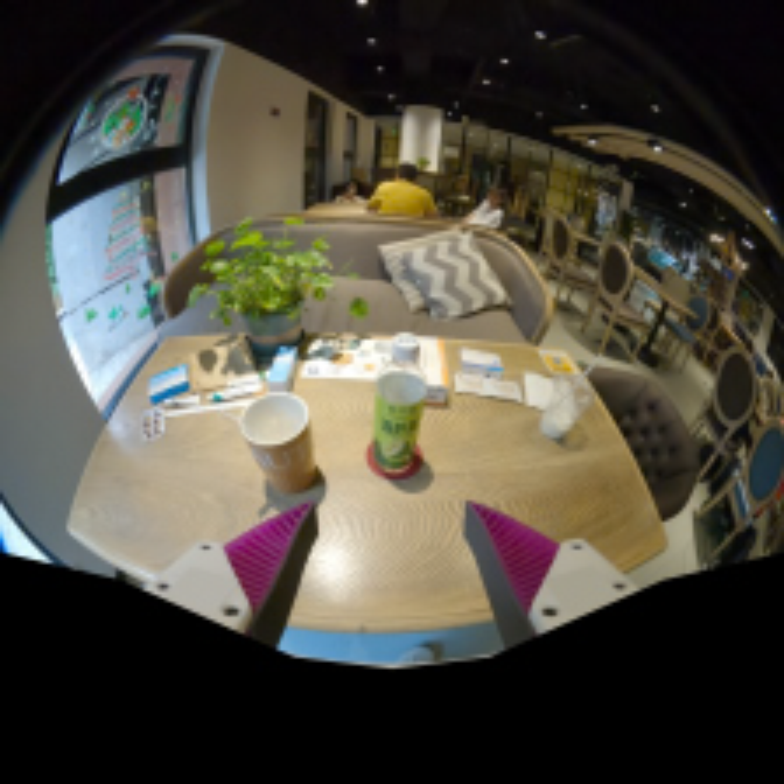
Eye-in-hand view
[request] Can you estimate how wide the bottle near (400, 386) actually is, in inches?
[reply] 2.1 in
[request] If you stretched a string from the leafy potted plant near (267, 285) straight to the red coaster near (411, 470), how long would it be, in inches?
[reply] 16.8 in
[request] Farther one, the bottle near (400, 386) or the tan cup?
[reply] the tan cup
